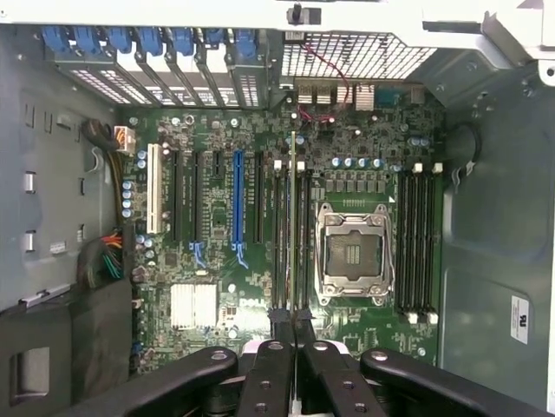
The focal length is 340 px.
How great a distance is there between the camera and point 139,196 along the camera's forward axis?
1.119 feet

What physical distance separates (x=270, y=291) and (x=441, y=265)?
17.7 centimetres

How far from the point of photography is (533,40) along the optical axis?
198 mm

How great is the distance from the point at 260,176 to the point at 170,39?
151 millimetres

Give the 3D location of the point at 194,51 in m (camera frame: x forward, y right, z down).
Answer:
(0.231, -0.056, -0.109)

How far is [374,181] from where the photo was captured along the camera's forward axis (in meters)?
0.34

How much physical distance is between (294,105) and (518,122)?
0.19 meters

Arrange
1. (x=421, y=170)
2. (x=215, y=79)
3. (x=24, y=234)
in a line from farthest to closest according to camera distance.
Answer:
(x=421, y=170)
(x=215, y=79)
(x=24, y=234)

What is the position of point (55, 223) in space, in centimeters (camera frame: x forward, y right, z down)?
(24.8, -16.2, 0.8)

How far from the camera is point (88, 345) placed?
24.7 centimetres

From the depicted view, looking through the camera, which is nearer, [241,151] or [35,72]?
[35,72]

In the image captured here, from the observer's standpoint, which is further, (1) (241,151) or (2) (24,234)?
(1) (241,151)

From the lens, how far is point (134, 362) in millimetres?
338

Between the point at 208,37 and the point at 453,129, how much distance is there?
0.24 m

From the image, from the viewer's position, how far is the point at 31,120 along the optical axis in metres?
0.22

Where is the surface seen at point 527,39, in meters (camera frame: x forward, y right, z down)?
(0.198, 0.147, -0.101)

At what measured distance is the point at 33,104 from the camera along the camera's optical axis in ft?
0.72

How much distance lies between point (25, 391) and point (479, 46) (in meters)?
0.36

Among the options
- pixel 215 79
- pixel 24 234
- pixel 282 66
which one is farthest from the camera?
pixel 282 66

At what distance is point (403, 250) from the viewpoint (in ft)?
1.14

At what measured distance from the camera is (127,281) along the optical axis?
0.32 m

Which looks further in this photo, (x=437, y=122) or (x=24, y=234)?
(x=437, y=122)

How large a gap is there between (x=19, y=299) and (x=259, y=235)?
197 mm
